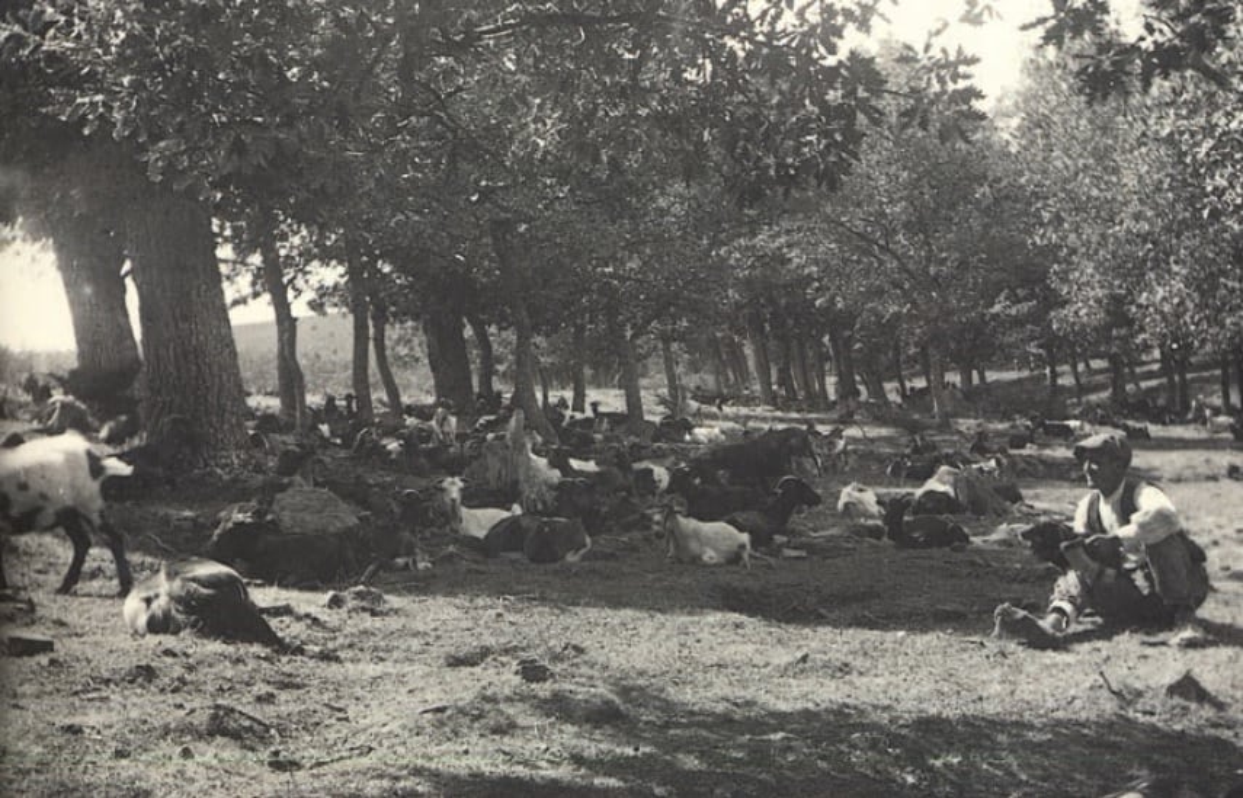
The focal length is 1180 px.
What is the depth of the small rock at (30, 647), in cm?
635.9
